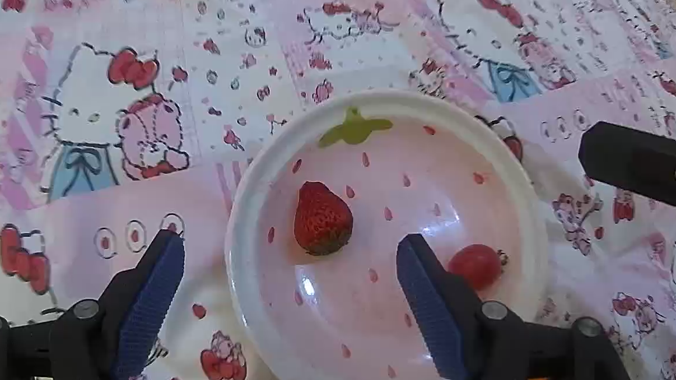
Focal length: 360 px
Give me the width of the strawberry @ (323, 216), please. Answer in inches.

1.2 inches.

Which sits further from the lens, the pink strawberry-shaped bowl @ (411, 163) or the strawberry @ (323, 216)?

The pink strawberry-shaped bowl.

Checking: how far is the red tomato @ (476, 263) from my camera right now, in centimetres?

18.2 centimetres.

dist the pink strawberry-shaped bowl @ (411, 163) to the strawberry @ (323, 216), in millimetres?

80 millimetres.

